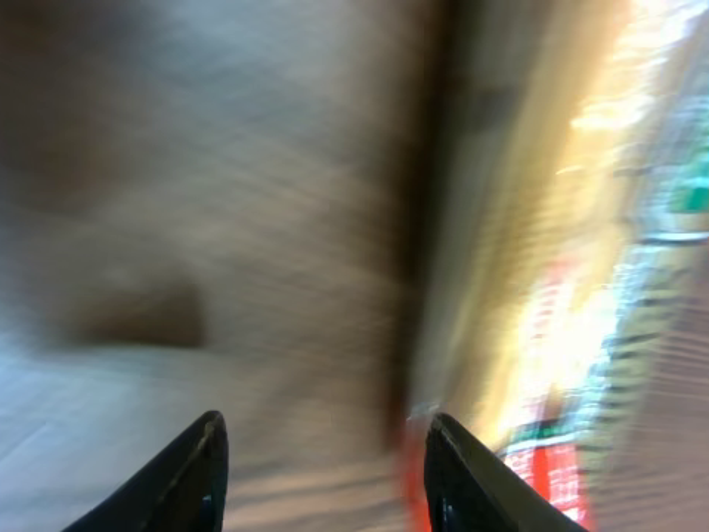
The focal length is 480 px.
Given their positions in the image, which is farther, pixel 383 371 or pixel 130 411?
pixel 383 371

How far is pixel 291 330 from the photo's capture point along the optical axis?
0.398ft

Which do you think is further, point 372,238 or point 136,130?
point 372,238

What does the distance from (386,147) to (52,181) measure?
71 mm

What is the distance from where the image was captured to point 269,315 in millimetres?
117

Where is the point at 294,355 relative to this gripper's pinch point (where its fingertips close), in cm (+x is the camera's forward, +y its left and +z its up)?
(3.0, 1.0, 1.1)

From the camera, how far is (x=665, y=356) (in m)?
0.24

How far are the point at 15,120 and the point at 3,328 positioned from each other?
3.9 cm

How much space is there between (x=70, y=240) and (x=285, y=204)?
0.146 ft

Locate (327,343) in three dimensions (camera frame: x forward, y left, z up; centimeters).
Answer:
(12.9, 0.7, -2.1)

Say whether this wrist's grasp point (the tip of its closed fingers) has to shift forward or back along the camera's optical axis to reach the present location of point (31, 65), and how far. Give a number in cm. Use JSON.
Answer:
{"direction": "back", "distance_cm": 2.0}

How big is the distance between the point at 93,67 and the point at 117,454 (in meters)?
0.09

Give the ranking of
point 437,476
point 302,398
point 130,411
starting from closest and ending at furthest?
1. point 437,476
2. point 130,411
3. point 302,398

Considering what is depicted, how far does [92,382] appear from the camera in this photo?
100 mm

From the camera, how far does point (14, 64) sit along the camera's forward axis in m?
0.07

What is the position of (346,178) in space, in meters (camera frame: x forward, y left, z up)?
(0.113, 0.002, 0.021)

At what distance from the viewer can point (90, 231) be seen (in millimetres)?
89

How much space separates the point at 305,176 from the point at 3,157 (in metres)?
0.06

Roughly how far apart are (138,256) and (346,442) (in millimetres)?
87

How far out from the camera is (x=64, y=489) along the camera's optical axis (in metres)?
0.11

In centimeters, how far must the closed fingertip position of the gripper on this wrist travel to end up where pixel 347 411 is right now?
4.9

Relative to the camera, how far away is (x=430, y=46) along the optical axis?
0.11 m

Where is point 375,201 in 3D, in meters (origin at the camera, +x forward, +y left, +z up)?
(0.120, -0.005, 0.016)

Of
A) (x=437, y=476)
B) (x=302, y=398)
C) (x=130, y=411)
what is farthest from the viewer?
(x=302, y=398)

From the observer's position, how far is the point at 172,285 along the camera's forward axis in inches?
3.98

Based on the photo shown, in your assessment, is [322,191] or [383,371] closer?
[322,191]

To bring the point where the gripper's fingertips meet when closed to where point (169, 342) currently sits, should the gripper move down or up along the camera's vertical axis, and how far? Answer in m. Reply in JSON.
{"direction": "up", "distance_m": 0.017}
